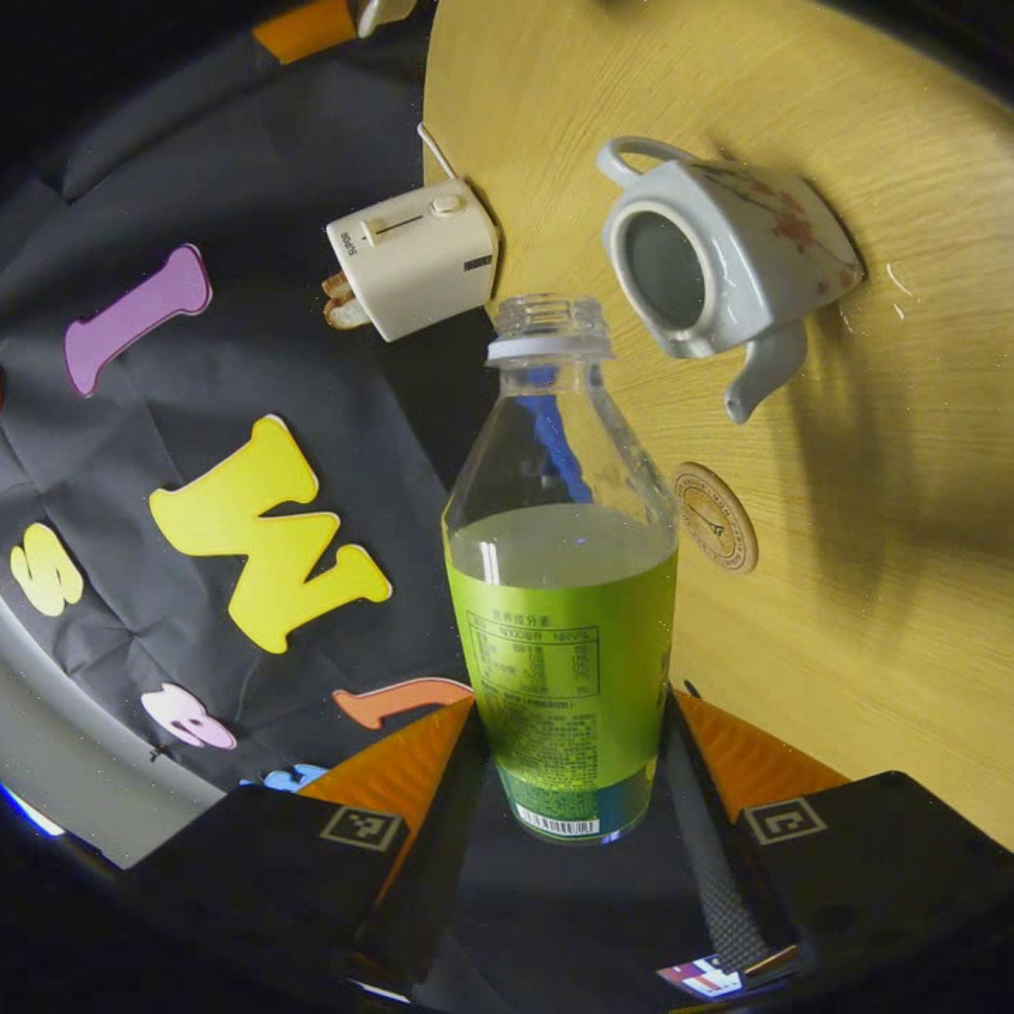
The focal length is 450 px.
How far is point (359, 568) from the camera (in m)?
0.609
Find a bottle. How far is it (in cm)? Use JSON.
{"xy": [558, 516], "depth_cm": 9.0}
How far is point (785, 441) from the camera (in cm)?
20.7
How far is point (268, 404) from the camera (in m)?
0.507
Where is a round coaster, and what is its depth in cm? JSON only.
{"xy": [714, 516], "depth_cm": 32.1}
